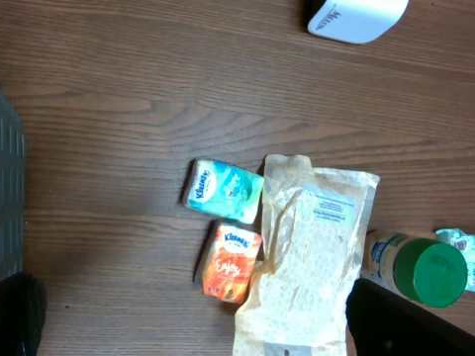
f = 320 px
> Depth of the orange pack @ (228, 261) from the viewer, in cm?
33.2 centimeters
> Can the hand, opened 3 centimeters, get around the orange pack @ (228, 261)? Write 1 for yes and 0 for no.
0
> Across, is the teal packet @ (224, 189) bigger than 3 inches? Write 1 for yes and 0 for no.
0
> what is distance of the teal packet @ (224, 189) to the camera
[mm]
327 millimeters
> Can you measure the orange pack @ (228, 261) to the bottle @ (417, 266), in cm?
18.4 centimeters
